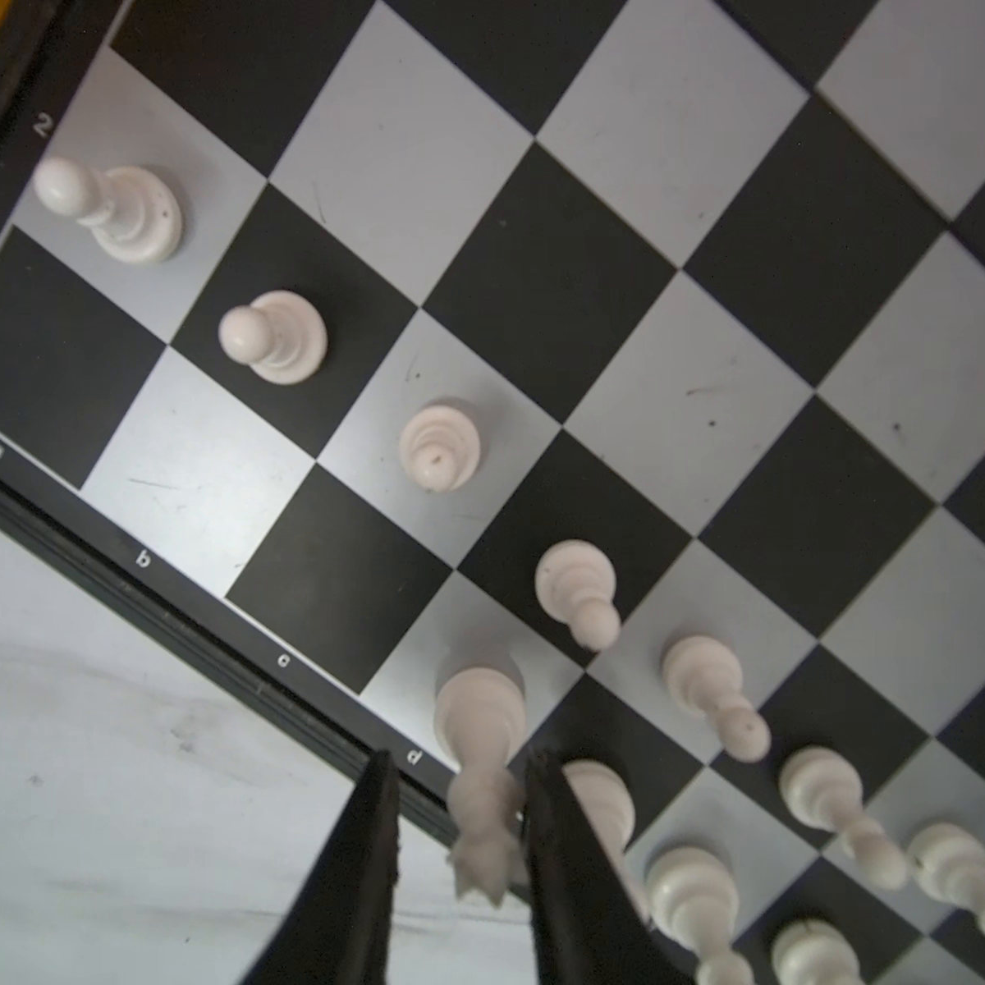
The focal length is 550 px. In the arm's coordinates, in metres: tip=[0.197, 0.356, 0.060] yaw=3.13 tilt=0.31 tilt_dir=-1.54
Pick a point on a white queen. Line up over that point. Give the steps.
White queen: at (479, 716)
Going straight down, the gripper lands at: (451, 780)
Gap right in the picture ≈ 0.005 m
Gap up in the picture ≈ 0.001 m
Picture right, in the arm's axes = (cos(yaw), sin(yaw)) = (cos(3.13), sin(3.13)) = (-1.000, 0.012)
Picture up, in the arm's axes = (-sin(yaw), cos(yaw)) = (-0.012, -1.000)
Move = gap right × picture right + gap up × picture up = 0.005 × (-1.000, 0.012) + 0.001 × (-0.012, -1.000) = (-0.005, -0.001) m
Goal = tip + move = (0.197, 0.356) + (-0.005, -0.001) = (0.192, 0.355) m
Distance to move = √((-0.005)² + (-0.001)²) = 0.005 m
Lined up before the move (within 0.02 m)? 0.005 < 0.02, so yes
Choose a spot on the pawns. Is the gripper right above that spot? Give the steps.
Pawns: at (709, 683)
Going straight down, the gripper lands at: (451, 780)
Gap right in the picture ≈ 0.051 m
Gap up in the picture ≈ 0.007 m
Picture right, in the arm's axes = (cos(yaw), sin(yaw)) = (cos(3.13), sin(3.13)) = (-1.000, 0.012)
Picture up, in the arm's axes = (-sin(yaw), cos(yaw)) = (-0.012, -1.000)
Move = gap right × picture right + gap up × picture up = 0.051 × (-1.000, 0.012) + 0.007 × (-0.012, -1.000) = (-0.051, -0.006) m
Goal = tip + move = (0.197, 0.356) + (-0.051, -0.006) = (0.146, 0.350) m
Distance to move = √((-0.051)² + (-0.006)²) = 0.051 m
Lined up (within 0.02 m)? 0.051 ≥ 0.02, so no
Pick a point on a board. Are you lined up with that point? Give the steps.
Board: at (746, 408)
Going straight down, the gripper lands at: (451, 780)
Gap right in the picture ≈ 0.058 m
Gap up in the picture ≈ 0.058 m
Picture right, in the arm's axes = (cos(yaw), sin(yaw)) = (cos(3.13), sin(3.13)) = (-1.000, 0.012)
Picture up, in the arm's axes = (-sin(yaw), cos(yaw)) = (-0.012, -1.000)
Move = gap right × picture right + gap up × picture up = 0.058 × (-1.000, 0.012) + 0.058 × (-0.012, -1.000) = (-0.059, -0.057) m
Goal = tip + move = (0.197, 0.356) + (-0.059, -0.057) = (0.138, 0.299) m
Distance to move = √((-0.059)² + (-0.057)²) = 0.082 m
Lined up (within 0.02 m)? 0.082 ≥ 0.02, so no
